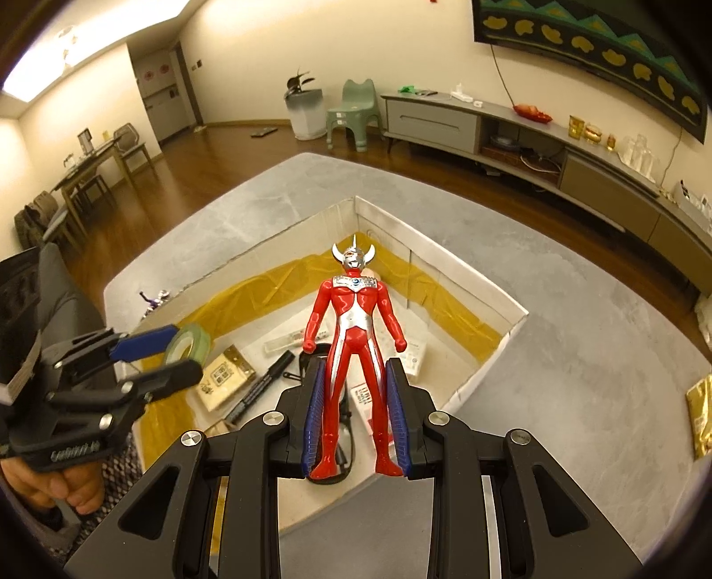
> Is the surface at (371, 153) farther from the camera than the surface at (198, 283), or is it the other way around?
the surface at (371, 153)
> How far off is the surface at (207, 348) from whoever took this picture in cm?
15.5 cm
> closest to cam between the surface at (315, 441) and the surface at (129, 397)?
the surface at (315, 441)
